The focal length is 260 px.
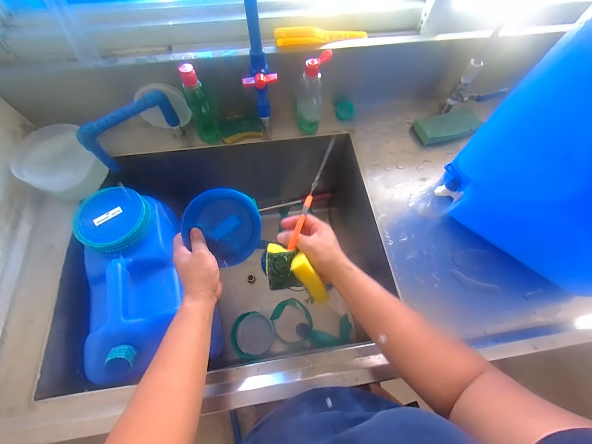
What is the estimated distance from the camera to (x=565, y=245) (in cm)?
38.7

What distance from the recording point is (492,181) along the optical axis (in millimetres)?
419

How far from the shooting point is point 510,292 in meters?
0.48

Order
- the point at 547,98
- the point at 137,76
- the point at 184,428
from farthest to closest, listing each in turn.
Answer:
1. the point at 137,76
2. the point at 547,98
3. the point at 184,428

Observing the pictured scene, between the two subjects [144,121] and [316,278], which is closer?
[316,278]

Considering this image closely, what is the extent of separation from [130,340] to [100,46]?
0.56m

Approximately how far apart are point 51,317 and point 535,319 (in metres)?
0.84

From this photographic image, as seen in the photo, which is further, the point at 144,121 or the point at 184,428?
the point at 144,121

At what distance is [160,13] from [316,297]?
0.64 m

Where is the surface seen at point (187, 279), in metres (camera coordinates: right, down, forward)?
(-0.155, 0.082, 0.379)

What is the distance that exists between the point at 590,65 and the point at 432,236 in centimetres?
32.0

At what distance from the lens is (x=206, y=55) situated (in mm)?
523

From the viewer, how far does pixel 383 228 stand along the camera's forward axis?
1.759 feet

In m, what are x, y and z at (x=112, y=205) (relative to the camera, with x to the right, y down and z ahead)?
(-0.334, -0.031, 0.481)

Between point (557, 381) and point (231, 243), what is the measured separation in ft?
4.17

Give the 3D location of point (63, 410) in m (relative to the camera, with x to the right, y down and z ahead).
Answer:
(-0.342, 0.277, 0.389)

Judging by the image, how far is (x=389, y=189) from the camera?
1.875ft

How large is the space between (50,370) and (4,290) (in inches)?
6.63

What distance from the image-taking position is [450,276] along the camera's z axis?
0.50 meters

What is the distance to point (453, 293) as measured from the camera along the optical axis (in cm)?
48.7

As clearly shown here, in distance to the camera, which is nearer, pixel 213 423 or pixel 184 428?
pixel 184 428

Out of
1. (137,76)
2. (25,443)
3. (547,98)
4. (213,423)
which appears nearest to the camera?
(547,98)

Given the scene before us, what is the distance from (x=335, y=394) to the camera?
1.148 ft
